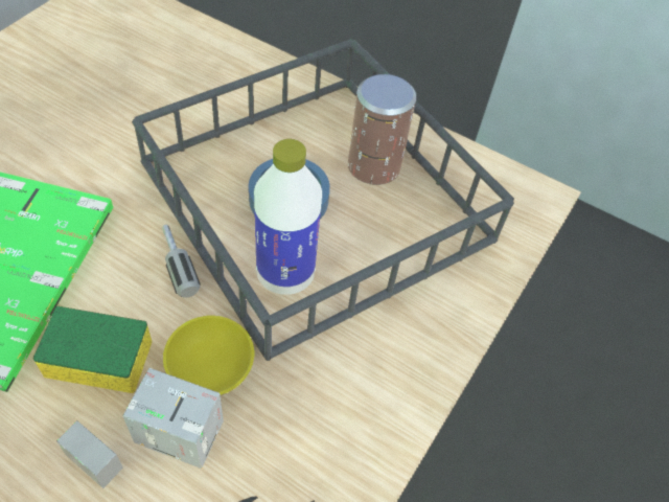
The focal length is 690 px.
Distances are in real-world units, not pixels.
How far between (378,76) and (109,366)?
427 mm

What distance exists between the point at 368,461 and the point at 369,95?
38.6 centimetres

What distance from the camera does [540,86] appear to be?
1.883 metres

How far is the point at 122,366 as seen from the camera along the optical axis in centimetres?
64.0

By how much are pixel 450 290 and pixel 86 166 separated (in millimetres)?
460

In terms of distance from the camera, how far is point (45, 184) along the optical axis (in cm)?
79.4

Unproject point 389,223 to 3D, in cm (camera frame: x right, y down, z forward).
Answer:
(6.4, -3.3, 81.8)

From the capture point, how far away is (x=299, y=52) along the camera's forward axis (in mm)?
2386

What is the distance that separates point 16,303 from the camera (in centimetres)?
69.7

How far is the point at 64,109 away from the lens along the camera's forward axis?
0.891 meters

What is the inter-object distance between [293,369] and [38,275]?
289 mm

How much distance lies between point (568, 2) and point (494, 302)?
46.98 inches

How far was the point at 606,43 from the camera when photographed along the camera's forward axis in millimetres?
1704

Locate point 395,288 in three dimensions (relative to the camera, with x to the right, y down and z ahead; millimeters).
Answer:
(66, 40, 750)

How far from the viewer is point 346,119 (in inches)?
36.10

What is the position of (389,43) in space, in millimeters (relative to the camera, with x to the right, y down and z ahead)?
(192, -730, 2450)

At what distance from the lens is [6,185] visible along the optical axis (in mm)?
788
